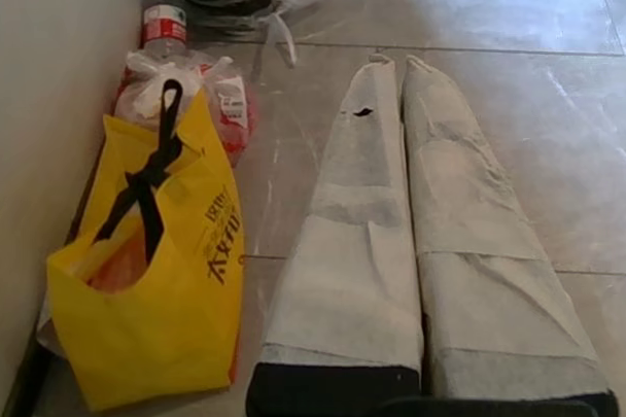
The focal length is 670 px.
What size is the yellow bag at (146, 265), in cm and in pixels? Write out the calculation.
Actual span: about 28.4 cm
Edge pixels: (120, 121), (170, 393)
Apparent span = sqrt((170 - 120)^2 + (393 - 121)^2) = 277 px
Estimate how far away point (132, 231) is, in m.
0.644
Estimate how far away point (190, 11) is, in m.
1.095
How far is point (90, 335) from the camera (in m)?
0.603
